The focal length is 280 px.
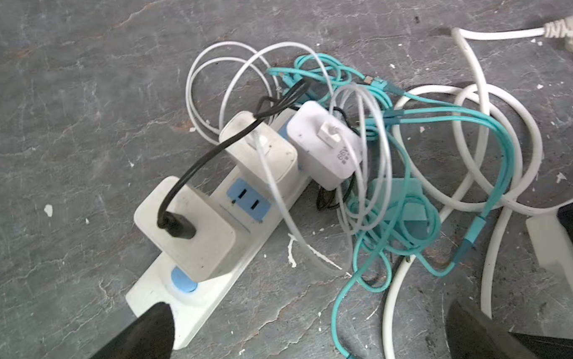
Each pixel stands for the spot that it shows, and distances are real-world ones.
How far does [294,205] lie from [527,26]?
0.316 meters

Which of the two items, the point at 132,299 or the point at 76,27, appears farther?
the point at 76,27

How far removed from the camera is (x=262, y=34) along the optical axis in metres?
0.288

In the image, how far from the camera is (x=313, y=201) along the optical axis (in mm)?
246

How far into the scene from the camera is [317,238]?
0.782ft

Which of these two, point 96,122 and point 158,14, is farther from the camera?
point 158,14

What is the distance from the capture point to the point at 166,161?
26.1 cm

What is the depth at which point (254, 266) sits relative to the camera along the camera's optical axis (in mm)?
237

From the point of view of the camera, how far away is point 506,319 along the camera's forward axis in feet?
0.707

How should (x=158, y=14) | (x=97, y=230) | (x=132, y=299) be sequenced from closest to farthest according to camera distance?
(x=132, y=299)
(x=97, y=230)
(x=158, y=14)

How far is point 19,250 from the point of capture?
250 millimetres

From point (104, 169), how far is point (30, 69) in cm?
13.0

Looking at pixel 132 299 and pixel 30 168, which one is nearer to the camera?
pixel 132 299

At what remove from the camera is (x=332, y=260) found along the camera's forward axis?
234 millimetres

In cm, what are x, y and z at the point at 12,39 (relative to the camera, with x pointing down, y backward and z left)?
(-13.1, -30.0, 27.2)

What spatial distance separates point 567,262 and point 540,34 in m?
0.271

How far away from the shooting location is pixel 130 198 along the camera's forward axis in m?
0.255

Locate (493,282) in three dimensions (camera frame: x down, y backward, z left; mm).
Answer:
(79, -222, -172)

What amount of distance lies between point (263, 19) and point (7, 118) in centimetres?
25.3

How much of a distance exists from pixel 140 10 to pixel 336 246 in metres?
0.301

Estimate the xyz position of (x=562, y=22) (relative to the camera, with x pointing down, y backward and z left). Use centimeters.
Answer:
(-14.3, -24.1, -27.1)

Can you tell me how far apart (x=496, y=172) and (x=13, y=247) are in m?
0.414

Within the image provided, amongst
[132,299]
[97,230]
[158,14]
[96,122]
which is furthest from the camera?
[158,14]
